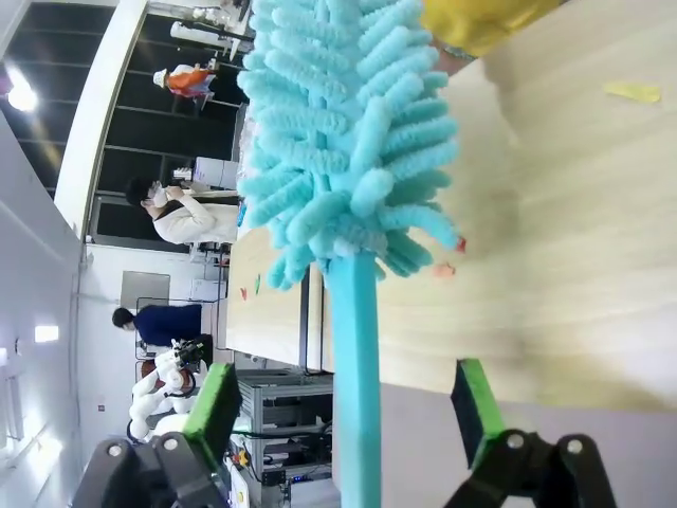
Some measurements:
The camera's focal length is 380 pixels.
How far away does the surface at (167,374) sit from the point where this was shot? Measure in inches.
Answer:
79.2 in.
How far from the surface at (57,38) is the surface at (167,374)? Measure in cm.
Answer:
604.4 cm.
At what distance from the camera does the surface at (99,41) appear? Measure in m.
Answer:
4.656 m.
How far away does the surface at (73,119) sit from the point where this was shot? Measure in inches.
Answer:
181.9 in.
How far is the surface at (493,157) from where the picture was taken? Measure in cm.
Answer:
19.9 cm.
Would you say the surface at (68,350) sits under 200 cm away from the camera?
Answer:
No.
